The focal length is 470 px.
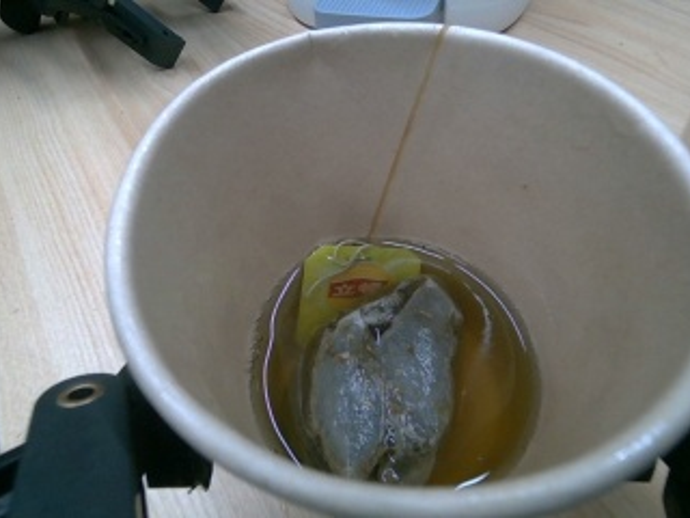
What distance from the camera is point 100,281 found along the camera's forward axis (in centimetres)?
18.1

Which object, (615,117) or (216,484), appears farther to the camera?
(216,484)

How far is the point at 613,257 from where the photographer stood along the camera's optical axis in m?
0.09

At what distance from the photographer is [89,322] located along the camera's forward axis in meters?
0.17

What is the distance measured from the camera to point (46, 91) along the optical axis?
0.895 ft

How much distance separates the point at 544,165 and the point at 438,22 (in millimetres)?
193

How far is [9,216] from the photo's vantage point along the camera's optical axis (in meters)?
0.21

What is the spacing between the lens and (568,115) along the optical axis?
0.292ft

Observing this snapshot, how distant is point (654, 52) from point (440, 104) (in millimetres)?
232

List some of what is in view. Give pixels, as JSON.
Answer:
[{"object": "soggy tea bag", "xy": [382, 374]}]

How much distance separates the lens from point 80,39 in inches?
12.31

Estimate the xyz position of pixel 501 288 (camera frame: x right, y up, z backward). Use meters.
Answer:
(0.043, -0.008, -0.131)

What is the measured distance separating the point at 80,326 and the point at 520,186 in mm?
155

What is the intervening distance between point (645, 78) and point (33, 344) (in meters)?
0.31

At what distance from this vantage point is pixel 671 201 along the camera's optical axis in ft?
0.24

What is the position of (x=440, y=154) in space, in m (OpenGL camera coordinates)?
(0.024, 0.026, -0.118)

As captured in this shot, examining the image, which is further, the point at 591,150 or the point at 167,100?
the point at 167,100

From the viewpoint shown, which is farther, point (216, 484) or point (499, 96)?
point (216, 484)
